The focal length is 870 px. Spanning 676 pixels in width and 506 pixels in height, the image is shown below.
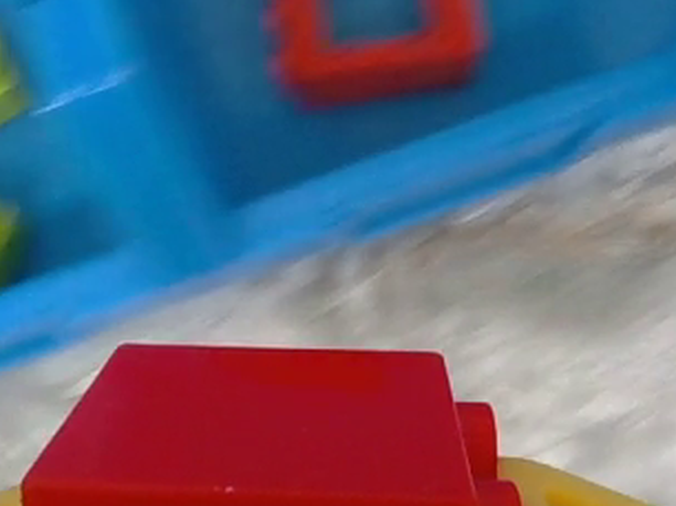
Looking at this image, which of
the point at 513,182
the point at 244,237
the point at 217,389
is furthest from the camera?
the point at 513,182

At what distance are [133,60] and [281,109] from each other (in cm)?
11.0

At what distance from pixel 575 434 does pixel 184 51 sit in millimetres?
179

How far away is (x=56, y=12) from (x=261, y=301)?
0.418 feet

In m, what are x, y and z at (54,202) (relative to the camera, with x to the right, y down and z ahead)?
(-0.098, -0.018, 0.291)

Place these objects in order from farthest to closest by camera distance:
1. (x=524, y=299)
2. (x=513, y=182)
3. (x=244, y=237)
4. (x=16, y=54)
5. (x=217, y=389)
(x=16, y=54)
(x=524, y=299)
(x=513, y=182)
(x=244, y=237)
(x=217, y=389)

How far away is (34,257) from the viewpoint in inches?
11.37

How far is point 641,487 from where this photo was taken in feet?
0.88

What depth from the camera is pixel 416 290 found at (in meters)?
0.28

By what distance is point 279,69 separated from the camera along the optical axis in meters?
0.27

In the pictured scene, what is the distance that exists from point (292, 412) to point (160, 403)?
0.47 inches

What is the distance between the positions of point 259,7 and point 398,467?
252mm

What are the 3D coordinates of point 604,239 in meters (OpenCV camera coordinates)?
(0.083, -0.005, 0.280)

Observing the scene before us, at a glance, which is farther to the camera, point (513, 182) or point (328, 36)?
point (328, 36)

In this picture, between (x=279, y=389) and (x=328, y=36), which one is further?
(x=328, y=36)

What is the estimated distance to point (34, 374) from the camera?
286mm

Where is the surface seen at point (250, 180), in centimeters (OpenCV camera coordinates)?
(-3.0, -2.5, 28.8)

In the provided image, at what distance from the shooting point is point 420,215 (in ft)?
0.85

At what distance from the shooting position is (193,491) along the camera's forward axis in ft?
0.22

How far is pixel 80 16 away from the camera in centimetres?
18.4

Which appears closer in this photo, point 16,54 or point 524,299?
point 524,299

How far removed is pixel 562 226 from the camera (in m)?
0.28

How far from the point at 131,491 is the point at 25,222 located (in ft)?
0.80
